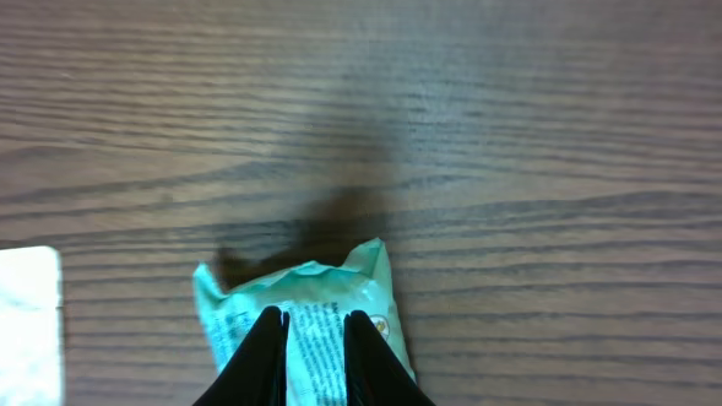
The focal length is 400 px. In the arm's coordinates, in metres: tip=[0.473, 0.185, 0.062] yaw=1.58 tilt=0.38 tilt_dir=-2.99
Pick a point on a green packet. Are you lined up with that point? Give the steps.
Green packet: pixel (314, 290)
Where the gripper would land: (332, 284)
Offset right in the picture ≈ -0.006 m
Offset up in the picture ≈ -0.002 m
Picture right, in the arm's axes = (cos(yaw), sin(yaw)) = (cos(1.58), sin(1.58)) = (-0.009, 1.000)
Picture up, in the arm's axes = (-sin(yaw), cos(yaw)) = (-1.000, -0.009)
Move = offset right · picture right + offset up · picture up = -0.006 · (-0.009, 1.000) + (-0.002) · (-1.000, -0.009) = (0.002, -0.006) m
Target = tip + move = (0.473, 0.185) + (0.002, -0.006) = (0.475, 0.179) m
Length of the move = √(0.002² + (-0.006)²) = 0.006 m
Lined up (within 0.02 m)? 0.006 < 0.02, so yes
